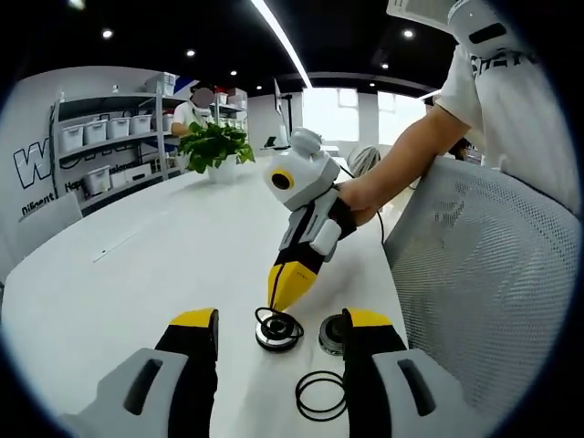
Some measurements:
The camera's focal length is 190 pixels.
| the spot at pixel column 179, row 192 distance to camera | 747 mm |
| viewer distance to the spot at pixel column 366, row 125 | 4716 mm |
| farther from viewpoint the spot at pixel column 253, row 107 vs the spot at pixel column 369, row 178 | the spot at pixel column 253, row 107 |
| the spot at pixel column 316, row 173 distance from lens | 200 mm |
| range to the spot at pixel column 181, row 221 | 462 mm |
